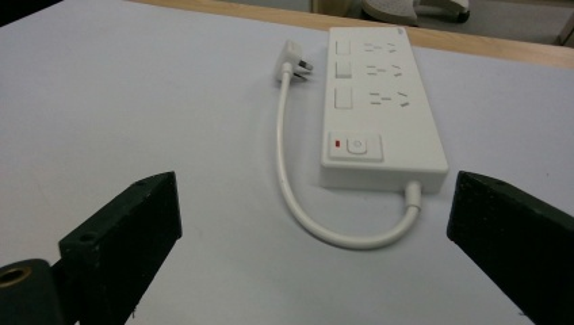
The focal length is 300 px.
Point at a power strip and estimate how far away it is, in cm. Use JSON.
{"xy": [383, 152], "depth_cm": 20.8}
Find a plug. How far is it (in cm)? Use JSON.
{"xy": [291, 52], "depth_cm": 28.6}
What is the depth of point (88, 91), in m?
0.330
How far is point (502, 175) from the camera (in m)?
0.218
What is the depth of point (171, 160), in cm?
24.9
